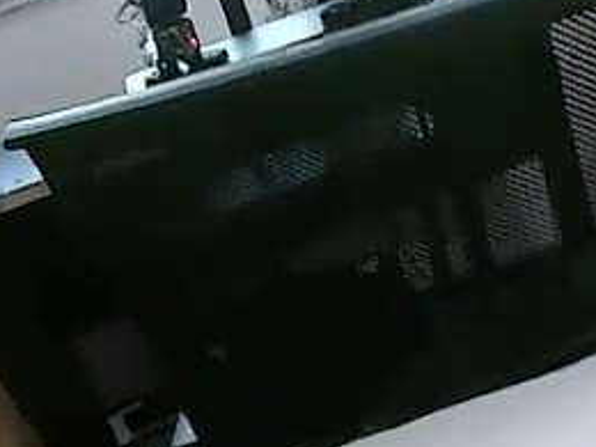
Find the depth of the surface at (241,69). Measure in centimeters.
I'd say 53 cm.
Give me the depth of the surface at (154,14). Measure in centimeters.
112 cm, roughly.
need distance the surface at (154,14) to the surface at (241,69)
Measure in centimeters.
I'd say 62 cm.
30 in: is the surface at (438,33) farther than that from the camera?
no
